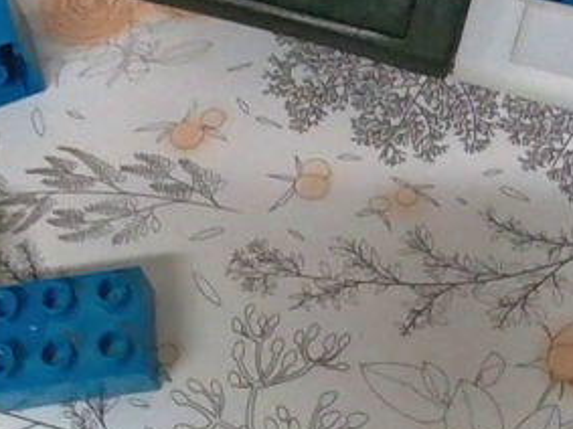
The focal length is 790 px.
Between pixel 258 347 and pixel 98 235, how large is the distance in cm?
6.5

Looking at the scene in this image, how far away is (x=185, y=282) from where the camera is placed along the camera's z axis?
0.248 m

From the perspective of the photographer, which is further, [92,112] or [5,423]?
[92,112]

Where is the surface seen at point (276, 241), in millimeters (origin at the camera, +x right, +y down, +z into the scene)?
(-3, 8, 252)

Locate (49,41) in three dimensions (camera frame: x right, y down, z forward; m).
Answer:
(-0.092, -0.067, 0.297)

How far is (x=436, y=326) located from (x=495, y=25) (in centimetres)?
9.0

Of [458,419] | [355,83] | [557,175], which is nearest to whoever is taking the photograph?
[458,419]

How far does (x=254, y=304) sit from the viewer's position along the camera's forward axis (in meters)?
0.244

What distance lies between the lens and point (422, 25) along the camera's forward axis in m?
0.238

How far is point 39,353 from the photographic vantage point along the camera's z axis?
218 millimetres

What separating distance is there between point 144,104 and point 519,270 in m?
0.138

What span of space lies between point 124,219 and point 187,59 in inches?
2.63

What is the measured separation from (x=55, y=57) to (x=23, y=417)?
0.133m

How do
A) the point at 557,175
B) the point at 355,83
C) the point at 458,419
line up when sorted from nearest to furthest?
the point at 458,419, the point at 557,175, the point at 355,83

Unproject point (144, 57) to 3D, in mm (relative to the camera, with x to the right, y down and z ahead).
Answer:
(-53, -59, 289)

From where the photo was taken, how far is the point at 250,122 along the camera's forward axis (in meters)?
0.273

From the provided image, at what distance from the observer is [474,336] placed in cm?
23.4

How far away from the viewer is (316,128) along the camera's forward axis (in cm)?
26.9

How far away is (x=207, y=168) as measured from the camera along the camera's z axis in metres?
0.266

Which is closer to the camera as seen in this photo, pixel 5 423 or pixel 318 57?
pixel 5 423

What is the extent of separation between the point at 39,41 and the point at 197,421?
0.159 metres

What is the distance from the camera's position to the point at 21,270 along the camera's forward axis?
10.01 inches

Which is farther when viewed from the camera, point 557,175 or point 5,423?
point 557,175
